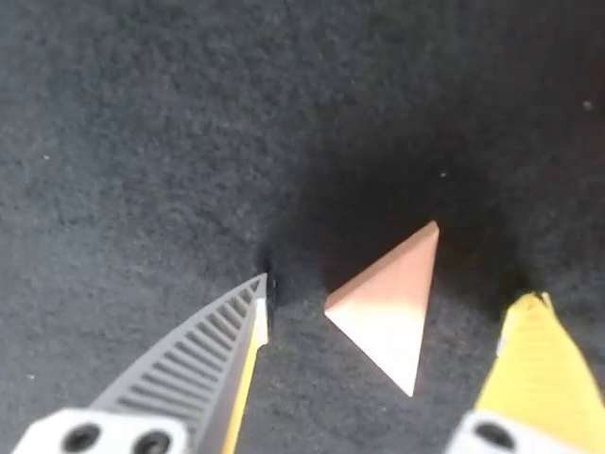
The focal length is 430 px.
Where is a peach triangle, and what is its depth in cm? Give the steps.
Position in the image: (387, 301)
Edges: (330, 294), (426, 310)
Size in pixels = √((426 − 330)² + (310 − 294)²) = 97 px
Physical size ≈ 2.5 cm
Depth = focal length × physical size / size in pixels = 430 × 2.5 / 97 = 11.1 cm
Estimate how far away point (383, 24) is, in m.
0.087
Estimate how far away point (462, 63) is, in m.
0.088
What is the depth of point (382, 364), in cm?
11.9
